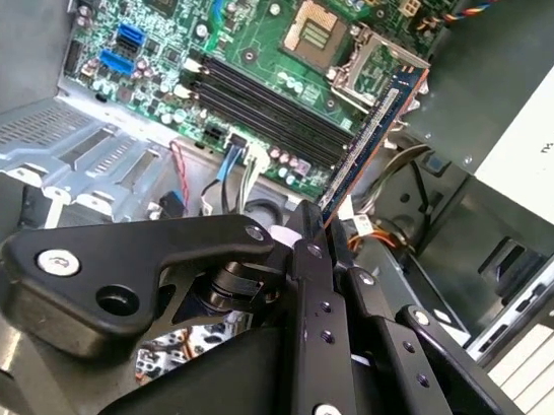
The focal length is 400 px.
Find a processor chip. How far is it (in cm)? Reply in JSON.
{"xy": [315, 36], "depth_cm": 30.9}
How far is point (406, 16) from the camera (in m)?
0.310
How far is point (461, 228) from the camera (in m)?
0.367
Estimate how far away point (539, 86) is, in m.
0.206
